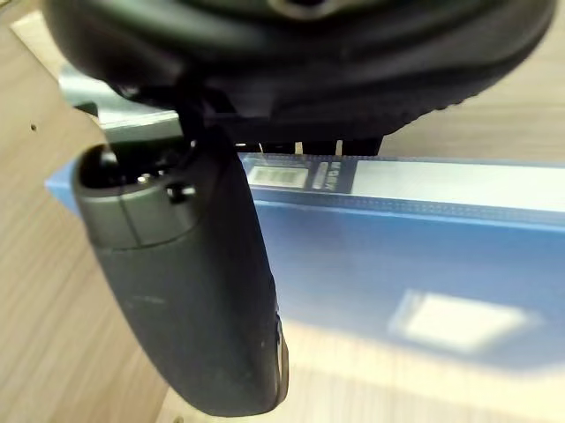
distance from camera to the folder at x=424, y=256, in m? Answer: 0.088 m
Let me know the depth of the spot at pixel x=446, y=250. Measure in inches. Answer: 3.4 in
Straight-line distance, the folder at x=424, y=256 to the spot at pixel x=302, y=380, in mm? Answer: 266 mm
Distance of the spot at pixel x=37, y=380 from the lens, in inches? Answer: 7.9 in
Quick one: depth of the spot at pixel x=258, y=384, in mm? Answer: 71 mm
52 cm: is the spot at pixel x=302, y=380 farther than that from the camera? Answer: no
